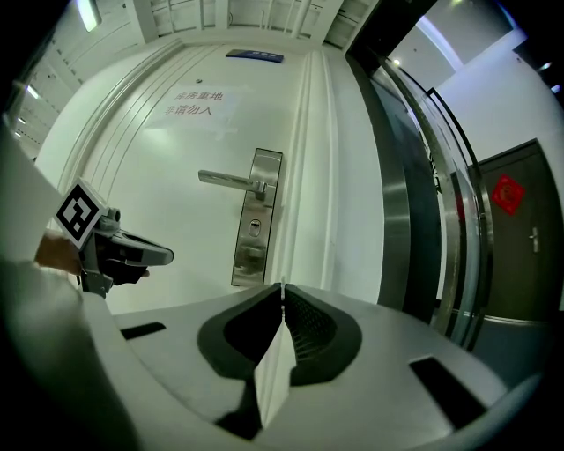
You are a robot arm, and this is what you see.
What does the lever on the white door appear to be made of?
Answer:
It appears to be made of metal.
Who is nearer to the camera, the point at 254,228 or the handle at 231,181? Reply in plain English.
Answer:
Measured from the camera, the closer of the point at 254,228 and the handle at 231,181 is the handle.
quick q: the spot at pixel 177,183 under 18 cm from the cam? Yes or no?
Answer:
No
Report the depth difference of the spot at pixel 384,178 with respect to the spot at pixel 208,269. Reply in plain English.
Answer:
How much farther the spot at pixel 384,178 is than the spot at pixel 208,269 from the camera: 8.9 cm.
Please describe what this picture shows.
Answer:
The picture is a wide-angle view, over the jaws of a gripper, of a closed white door with a metal lever handle and red Chinese lettering, with a glass-panelled structure and a dark door bearing a red decoration to the right.
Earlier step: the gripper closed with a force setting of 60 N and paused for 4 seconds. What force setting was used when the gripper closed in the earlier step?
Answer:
60 N.
